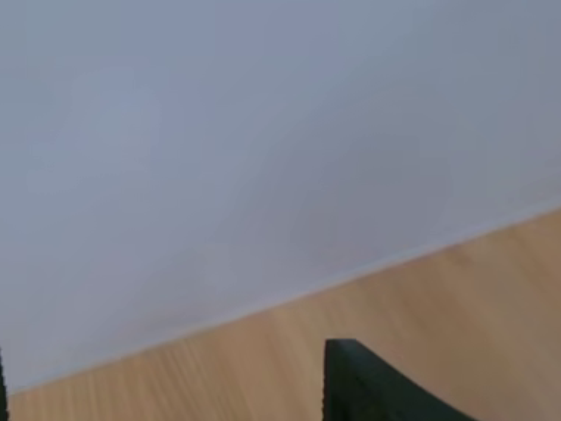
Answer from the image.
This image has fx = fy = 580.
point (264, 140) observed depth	26.4 centimetres
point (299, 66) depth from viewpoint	24.0 centimetres
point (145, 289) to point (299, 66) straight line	15.8 centimetres
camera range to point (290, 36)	22.6 centimetres
